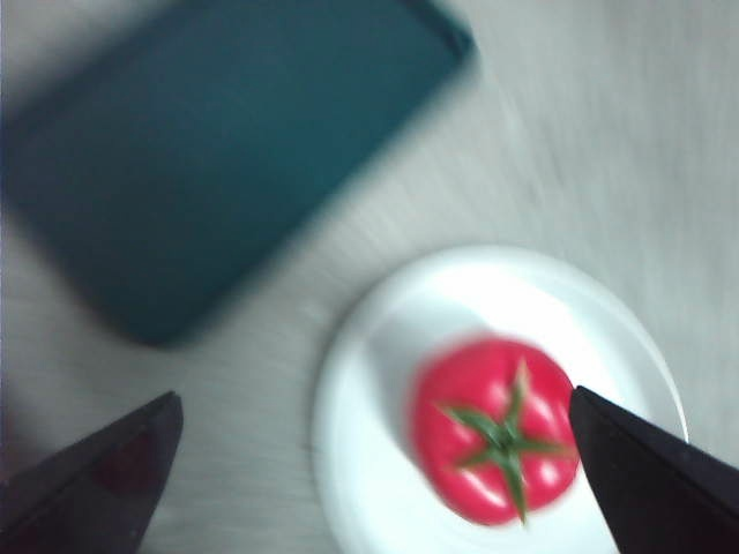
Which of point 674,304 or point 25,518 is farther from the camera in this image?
point 674,304

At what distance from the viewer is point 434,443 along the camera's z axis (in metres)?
0.209

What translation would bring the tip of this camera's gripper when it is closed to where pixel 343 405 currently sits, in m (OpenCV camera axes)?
(-0.018, 0.034, 0.136)

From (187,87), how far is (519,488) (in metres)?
0.267

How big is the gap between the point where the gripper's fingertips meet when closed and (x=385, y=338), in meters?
0.150

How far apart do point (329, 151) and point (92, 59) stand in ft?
0.465

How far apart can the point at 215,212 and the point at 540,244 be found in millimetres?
183

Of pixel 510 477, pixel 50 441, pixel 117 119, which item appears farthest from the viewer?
pixel 117 119

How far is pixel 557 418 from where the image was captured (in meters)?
0.209

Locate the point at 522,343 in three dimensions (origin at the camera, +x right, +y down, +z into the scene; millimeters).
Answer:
(61, 28, 221)

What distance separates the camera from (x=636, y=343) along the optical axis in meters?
0.278

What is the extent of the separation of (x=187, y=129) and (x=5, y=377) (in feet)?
0.508

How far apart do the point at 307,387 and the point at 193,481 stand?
6.9cm

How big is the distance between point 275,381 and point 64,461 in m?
0.179

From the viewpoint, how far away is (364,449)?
0.851ft

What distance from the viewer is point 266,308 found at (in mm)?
276

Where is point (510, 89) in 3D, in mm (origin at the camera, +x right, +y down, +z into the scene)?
(82, -116, 324)

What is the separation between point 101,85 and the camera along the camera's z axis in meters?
0.292

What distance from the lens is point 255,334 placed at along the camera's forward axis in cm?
27.2

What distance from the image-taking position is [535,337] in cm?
28.5

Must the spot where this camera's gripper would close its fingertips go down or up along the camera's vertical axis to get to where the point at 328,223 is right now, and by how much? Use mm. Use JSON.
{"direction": "up", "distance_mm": 60}

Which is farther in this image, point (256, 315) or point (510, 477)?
point (256, 315)

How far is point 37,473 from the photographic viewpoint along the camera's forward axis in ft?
0.282

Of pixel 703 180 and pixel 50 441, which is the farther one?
pixel 703 180

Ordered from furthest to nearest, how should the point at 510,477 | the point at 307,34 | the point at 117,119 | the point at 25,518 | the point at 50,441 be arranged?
1. the point at 307,34
2. the point at 117,119
3. the point at 50,441
4. the point at 510,477
5. the point at 25,518

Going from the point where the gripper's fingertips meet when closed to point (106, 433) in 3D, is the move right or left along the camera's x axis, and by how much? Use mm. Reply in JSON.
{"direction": "left", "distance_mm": 53}

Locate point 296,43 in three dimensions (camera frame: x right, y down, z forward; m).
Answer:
(-0.049, -0.139, 0.312)
